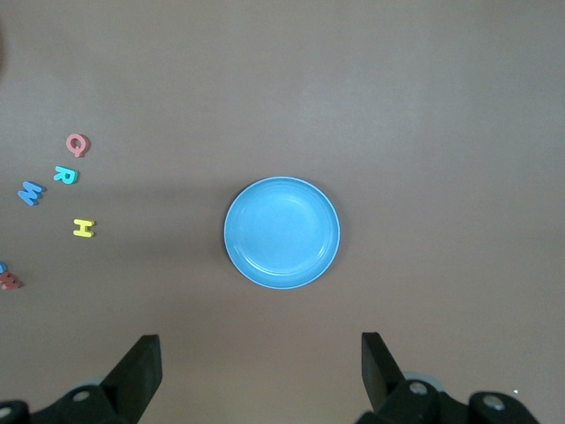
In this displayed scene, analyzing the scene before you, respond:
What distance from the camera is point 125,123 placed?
0.57m

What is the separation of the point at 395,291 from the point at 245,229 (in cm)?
29.3

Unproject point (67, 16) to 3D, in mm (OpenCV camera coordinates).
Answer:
(-346, -314, 540)

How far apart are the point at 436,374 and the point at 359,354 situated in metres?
0.15

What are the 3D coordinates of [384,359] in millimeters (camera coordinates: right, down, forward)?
(36, 52, 122)

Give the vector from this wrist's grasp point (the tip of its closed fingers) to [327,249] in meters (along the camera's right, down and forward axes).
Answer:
(0.086, 0.003, 0.431)

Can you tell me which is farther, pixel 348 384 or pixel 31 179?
pixel 348 384

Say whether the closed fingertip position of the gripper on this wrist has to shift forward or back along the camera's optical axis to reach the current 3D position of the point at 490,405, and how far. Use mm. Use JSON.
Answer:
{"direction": "back", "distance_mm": 71}

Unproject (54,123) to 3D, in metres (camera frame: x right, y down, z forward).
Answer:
(-0.388, -0.152, 0.570)

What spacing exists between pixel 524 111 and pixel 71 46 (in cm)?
75.1

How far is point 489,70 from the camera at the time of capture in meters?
0.55

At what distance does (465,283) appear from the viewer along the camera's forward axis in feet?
2.02

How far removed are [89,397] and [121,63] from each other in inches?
22.85

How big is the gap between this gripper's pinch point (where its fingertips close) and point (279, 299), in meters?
0.47

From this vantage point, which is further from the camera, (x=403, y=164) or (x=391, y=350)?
(x=391, y=350)

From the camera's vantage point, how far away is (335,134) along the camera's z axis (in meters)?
0.57

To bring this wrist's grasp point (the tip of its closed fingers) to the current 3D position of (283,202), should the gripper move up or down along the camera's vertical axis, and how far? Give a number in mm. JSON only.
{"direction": "up", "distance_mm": 78}

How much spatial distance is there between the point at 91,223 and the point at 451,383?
0.73m

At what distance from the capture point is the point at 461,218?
596 mm

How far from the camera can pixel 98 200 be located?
1.950 ft

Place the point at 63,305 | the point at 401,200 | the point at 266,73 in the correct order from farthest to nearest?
the point at 63,305, the point at 401,200, the point at 266,73

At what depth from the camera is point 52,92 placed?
561 mm

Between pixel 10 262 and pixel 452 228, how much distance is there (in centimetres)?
79.8

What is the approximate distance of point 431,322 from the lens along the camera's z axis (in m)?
0.63

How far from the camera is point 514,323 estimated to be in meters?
0.63

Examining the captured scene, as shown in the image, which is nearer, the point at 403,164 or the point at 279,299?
the point at 403,164

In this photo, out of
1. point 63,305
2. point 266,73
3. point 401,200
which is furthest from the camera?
point 63,305
